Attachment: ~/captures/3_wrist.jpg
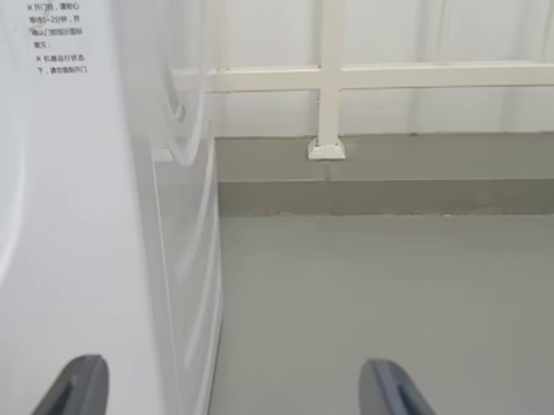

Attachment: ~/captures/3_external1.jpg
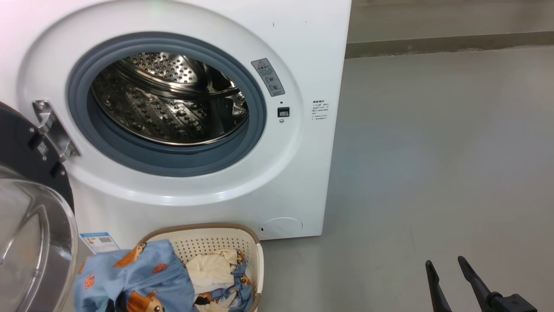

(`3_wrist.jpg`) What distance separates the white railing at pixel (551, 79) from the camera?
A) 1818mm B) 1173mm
B) 1173mm

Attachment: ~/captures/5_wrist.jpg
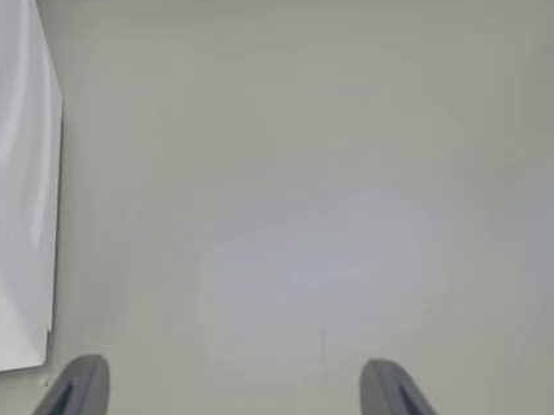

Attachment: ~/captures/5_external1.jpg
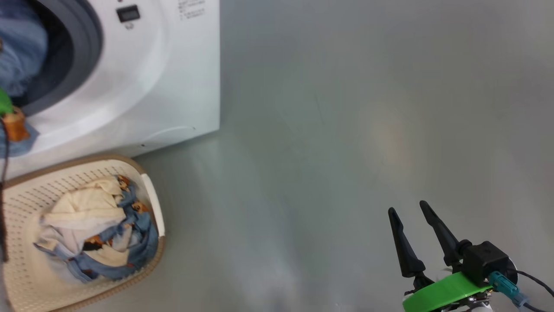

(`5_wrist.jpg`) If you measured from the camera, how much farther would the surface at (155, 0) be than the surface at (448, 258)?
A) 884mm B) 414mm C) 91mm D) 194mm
B) 414mm

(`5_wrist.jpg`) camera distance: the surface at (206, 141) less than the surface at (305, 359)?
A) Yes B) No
B) No

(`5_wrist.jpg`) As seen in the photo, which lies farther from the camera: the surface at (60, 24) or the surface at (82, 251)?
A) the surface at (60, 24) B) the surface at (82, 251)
A) the surface at (60, 24)

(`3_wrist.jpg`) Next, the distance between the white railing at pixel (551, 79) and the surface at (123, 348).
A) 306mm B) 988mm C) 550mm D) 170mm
B) 988mm

